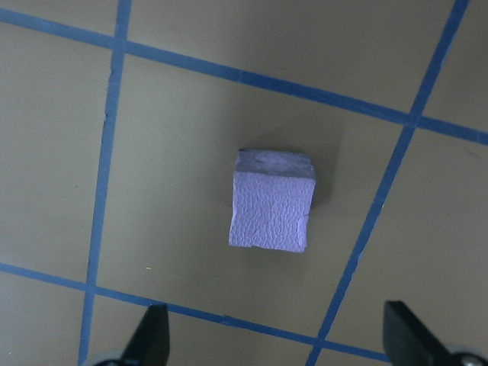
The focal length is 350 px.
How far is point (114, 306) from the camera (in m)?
0.362
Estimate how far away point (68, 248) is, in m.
0.341
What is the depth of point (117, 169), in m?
0.311
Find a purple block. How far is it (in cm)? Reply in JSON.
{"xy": [273, 181], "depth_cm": 23.9}
